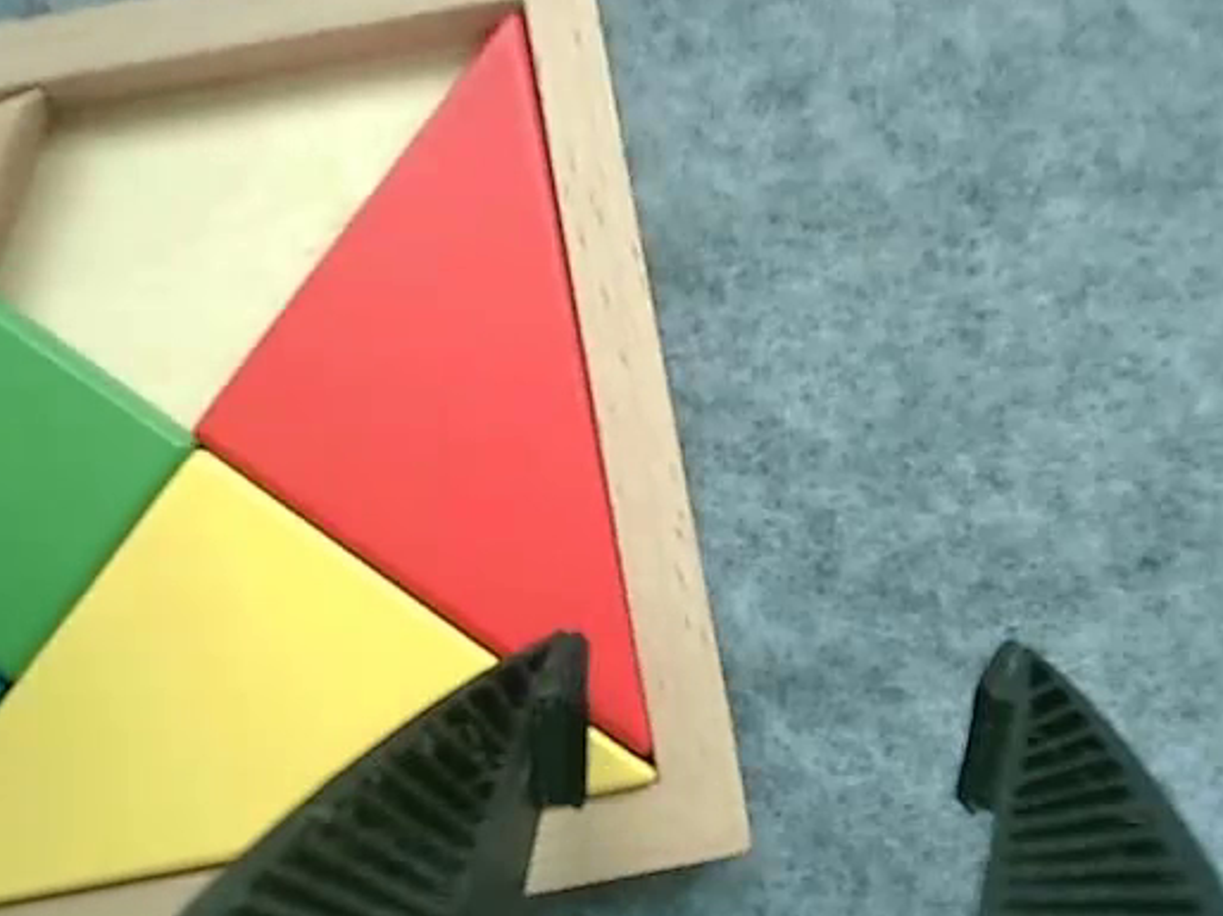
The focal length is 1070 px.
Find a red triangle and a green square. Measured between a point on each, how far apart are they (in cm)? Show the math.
Red triangle: pixel (408, 408), depth ≈ 13.5 cm
Green square: pixel (17, 460), depth ≈ 13.3 cm
Gap in the image plane ≈ 4.8 cm
Depth gap = 13.5 - 13.3 = 0.2 cm
Total distance = √(gap in the image plane² + depth gap²) = √(4.8² + 0.2²) = 4.8 cm
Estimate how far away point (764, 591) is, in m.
0.14
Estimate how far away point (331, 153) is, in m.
0.15
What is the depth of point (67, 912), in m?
0.13
